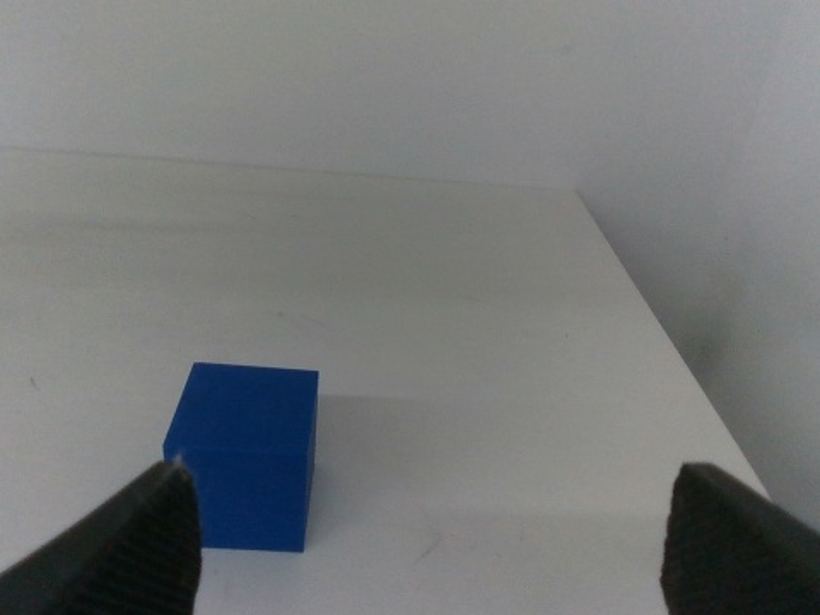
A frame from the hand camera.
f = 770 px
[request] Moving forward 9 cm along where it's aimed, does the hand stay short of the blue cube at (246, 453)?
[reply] yes
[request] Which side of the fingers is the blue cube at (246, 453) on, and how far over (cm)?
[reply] Roughly 6 cm to the left.
